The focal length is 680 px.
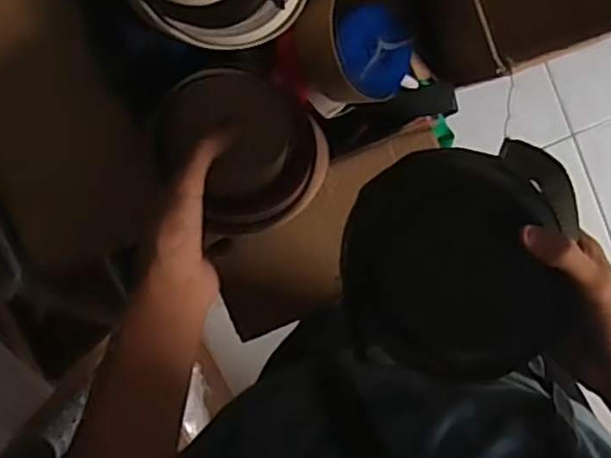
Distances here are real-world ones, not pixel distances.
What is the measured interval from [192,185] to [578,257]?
0.238 meters

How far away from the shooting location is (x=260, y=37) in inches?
18.58

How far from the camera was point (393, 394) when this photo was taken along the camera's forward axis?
425 millimetres

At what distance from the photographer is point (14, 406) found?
44.0 cm

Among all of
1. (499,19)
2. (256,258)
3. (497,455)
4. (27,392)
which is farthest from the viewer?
(499,19)

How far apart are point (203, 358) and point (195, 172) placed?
81.3 centimetres

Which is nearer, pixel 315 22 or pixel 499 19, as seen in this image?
pixel 315 22

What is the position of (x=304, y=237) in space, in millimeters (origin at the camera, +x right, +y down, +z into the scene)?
(0, 7, 568)

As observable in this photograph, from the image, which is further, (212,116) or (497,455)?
(212,116)

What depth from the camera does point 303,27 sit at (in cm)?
51.3

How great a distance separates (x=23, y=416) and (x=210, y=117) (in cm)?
22.6

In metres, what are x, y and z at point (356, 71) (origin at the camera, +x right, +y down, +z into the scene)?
(0.038, -0.118, 0.506)

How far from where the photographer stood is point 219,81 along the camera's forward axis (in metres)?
0.480

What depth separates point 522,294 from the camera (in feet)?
1.320

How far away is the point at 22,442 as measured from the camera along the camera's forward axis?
1.419ft

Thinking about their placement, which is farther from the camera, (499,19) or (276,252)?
(499,19)

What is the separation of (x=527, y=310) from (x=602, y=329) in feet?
0.147

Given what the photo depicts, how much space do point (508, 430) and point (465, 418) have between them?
0.085 feet

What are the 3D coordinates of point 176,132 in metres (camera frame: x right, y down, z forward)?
(-0.090, -0.067, 0.484)

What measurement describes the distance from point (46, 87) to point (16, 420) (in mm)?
271

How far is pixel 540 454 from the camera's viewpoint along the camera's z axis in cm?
37.9

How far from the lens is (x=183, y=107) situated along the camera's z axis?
478 mm

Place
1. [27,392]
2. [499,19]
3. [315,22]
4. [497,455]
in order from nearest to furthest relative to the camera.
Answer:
[497,455], [27,392], [315,22], [499,19]
